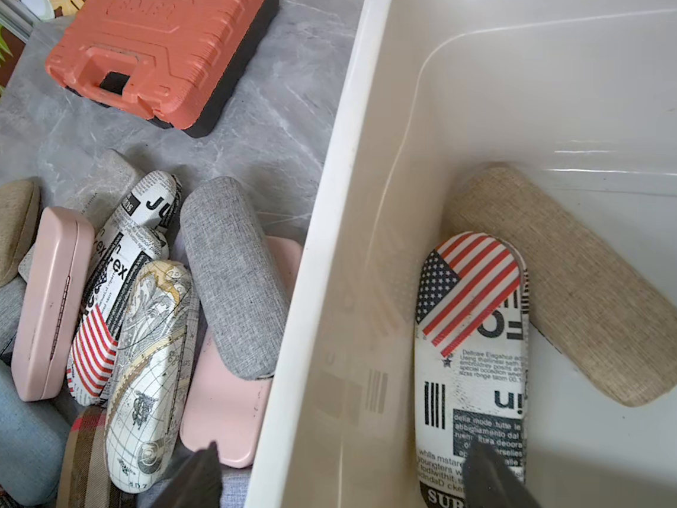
- To push the flag case at 471,368 off the farther of the photo's left and right edges, which side of it do I poke, left or right?
- Right.
- To move the tan case at 578,284 toward the middle of the image, do I slide it left or right?
- Left.
